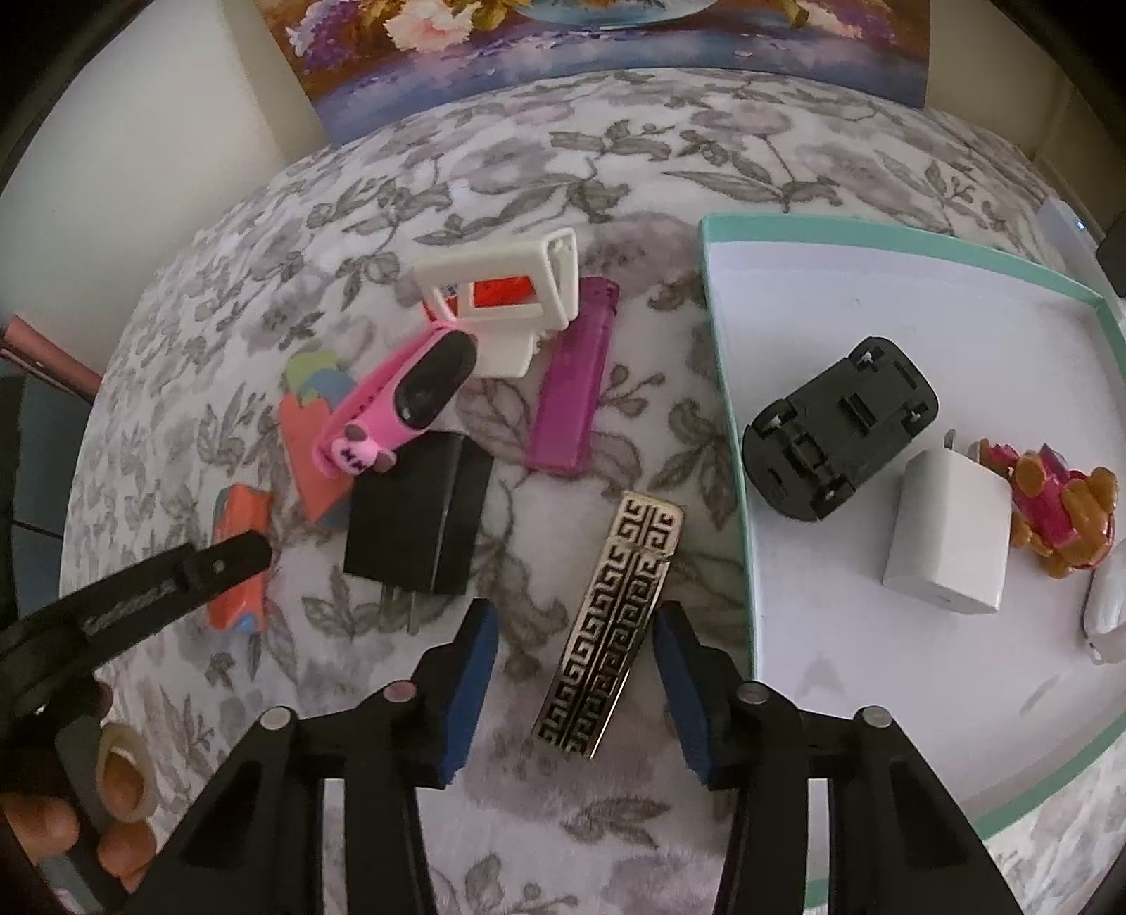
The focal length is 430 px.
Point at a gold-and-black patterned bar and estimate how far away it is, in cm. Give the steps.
Pixel: (613, 627)
Endpoints: (578, 612), (644, 637)
Span in the image = √((644 − 578)² + (637 − 612)²) = 71 px
Physical span ≈ 2.0 cm
Depth = focal length × physical span ÷ span in the image = 430 × 2.0 ÷ 71 = 12.1 cm
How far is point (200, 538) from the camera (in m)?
0.186
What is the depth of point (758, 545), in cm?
12.6
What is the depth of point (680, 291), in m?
0.157
